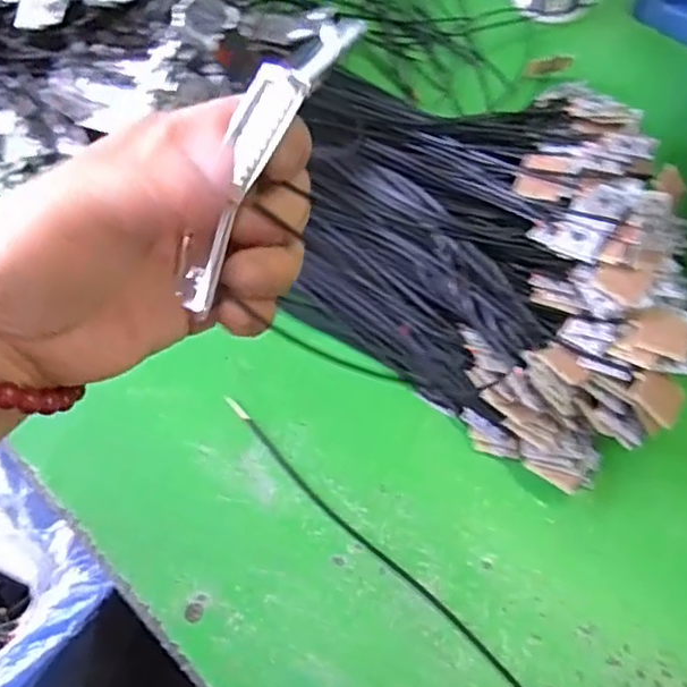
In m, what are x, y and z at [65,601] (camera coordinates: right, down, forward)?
(-0.157, 0.145, 0.416)

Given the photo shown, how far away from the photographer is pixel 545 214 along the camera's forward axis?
0.44 m

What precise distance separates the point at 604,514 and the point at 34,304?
0.32m

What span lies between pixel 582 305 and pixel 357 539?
178 mm

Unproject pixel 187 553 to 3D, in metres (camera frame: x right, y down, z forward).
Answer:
(-0.083, 0.112, 0.395)

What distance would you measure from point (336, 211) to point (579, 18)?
10.92 inches

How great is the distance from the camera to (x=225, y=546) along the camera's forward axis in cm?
39.6

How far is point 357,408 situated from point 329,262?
9.6 cm

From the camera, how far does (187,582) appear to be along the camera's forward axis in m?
0.39

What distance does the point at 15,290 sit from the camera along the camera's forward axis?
193mm

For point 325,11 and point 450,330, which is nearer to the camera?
point 450,330

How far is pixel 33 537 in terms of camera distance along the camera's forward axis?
43.2 cm

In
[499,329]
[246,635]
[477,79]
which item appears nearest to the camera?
[246,635]

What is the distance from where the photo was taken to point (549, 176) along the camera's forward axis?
449 millimetres

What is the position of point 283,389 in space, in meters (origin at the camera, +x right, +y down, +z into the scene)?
(-0.035, 0.027, 0.438)

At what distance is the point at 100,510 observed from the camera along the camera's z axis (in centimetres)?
40.7

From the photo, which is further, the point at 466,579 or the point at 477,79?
the point at 477,79

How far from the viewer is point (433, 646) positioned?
370 mm

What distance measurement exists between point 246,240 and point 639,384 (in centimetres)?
24.6

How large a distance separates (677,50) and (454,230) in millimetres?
267

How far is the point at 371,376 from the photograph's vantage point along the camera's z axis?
43.7cm

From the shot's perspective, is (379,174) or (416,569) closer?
(416,569)

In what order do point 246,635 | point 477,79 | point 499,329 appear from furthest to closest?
1. point 477,79
2. point 499,329
3. point 246,635
